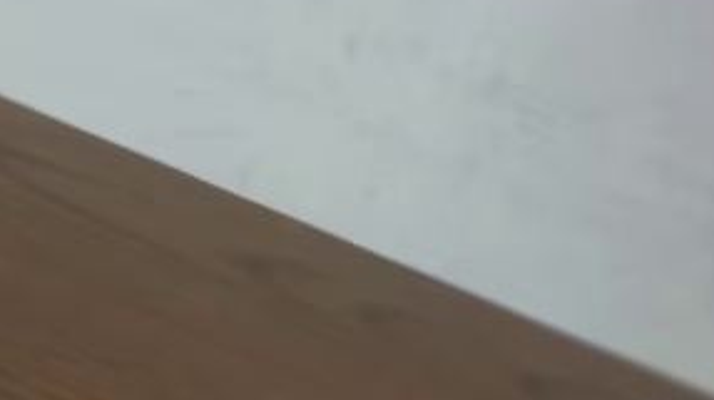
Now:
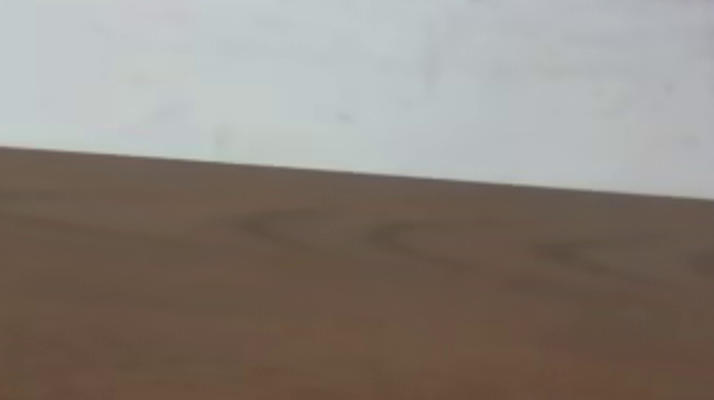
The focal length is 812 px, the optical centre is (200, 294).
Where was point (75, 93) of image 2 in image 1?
[123, 85]
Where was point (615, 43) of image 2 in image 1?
[636, 209]
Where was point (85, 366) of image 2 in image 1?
[66, 351]
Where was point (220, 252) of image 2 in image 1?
[219, 282]
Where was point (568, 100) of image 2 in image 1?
[577, 247]
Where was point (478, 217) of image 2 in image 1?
[464, 328]
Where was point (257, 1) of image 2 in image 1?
[325, 59]
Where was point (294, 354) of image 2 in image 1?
out of view
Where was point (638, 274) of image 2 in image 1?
out of view
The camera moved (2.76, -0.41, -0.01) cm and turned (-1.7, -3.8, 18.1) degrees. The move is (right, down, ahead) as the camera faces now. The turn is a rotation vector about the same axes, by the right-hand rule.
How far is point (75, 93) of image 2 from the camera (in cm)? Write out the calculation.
Same point in image 1: (123, 85)
Lens distortion: small
Without the rotation = (123, 85) rotated by (1.7, 3.8, -18.1) degrees = (111, 87)
Shift in x = 111 − 75 = 36 px
Pixels from centre = 111 − 200 = -89 px
Depth = (focal length × move right − pixels from centre × move ahead) / shift = (812 × 2.76 − (-89) × (-0.01)) / 36 = (2241.12 − 0.89) / 36 = 2240.23 / 36 = 62.2 cm
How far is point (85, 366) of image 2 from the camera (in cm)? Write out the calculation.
Same point in image 1: (66, 351)
Lens distortion: small
Without the rotation = (66, 351) rotated by (1.7, 3.8, -18.1) degrees = (140, 357)
Shift in x = 140 − 85 = 55 px
Pixels from centre = 140 − 200 = -60 px
Depth = (focal length × move right − pixels from centre × move ahead) / shift = (812 × 2.76 − (-60) × (-0.01)) / 55 = (2241.12 − 0.6) / 55 = 2240.52 / 55 = 40.7 cm
